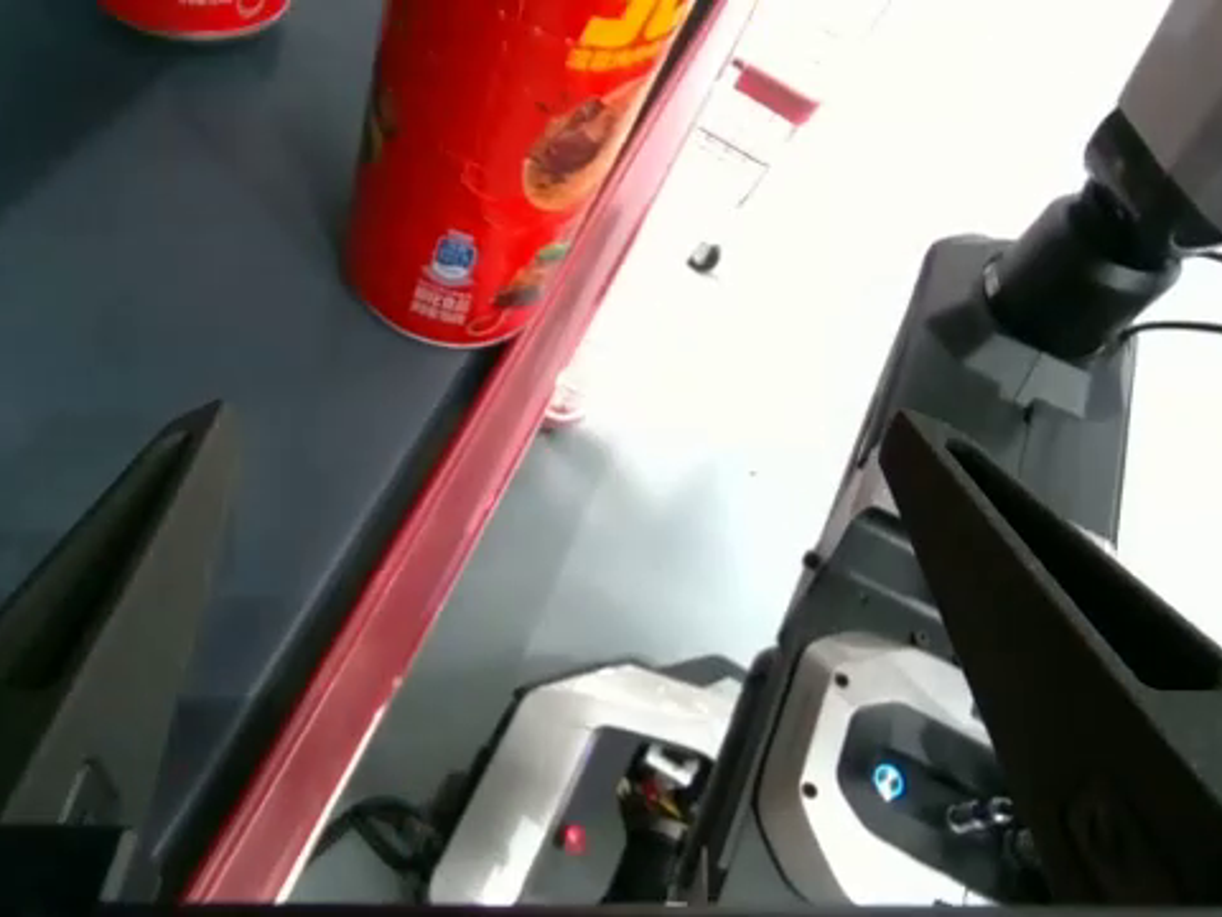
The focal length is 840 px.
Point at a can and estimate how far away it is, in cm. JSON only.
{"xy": [512, 80], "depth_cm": 17.3}
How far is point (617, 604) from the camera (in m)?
1.32
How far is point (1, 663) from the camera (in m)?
0.08
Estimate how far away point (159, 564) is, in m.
0.10
